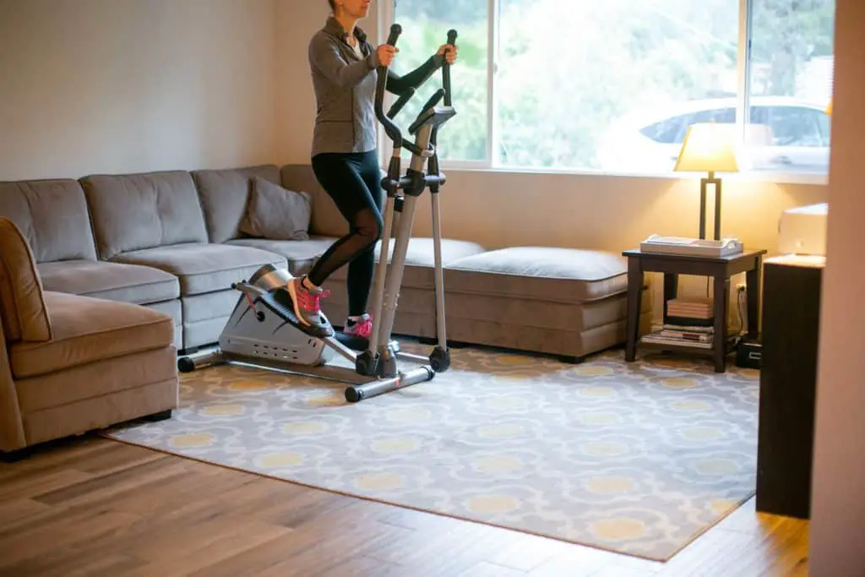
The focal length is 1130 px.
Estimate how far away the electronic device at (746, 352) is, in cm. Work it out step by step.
Edges: (745, 336), (745, 368)
Physical size ≈ 15.0 cm
Apparent size = 368 - 336 = 32 px
Depth = focal length · physical size / apparent size = 1130 · 15.0 / 32 = 529.7 cm
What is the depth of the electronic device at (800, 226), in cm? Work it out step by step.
Edges: (803, 206), (802, 255)
Physical size ≈ 16.2 cm
Apparent size = √((803 - 802)² + (255 - 206)²) = 49 px
Depth = focal length · physical size / apparent size = 1130 · 16.2 / 49 = 373.6 cm
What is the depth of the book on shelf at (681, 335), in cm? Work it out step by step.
Edges: (641, 336), (712, 339)
Physical size ≈ 34.6 cm
Apparent size = √((712 - 641)² + (339 - 336)²) = 71 px
Depth = focal length · physical size / apparent size = 1130 · 34.6 / 71 = 550.7 cm
